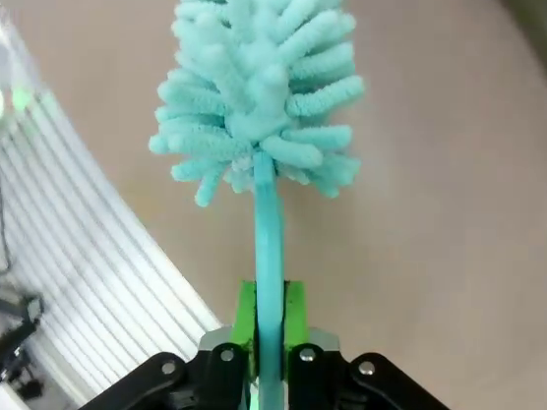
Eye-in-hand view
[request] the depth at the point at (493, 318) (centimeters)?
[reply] 30.7 cm
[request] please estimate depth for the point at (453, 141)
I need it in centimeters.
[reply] 28.4 cm
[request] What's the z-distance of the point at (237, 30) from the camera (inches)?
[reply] 3.9 in
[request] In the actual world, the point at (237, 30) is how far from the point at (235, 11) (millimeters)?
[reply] 7 mm
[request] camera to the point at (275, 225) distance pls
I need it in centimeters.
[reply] 11.7 cm
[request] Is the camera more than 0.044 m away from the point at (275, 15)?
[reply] Yes
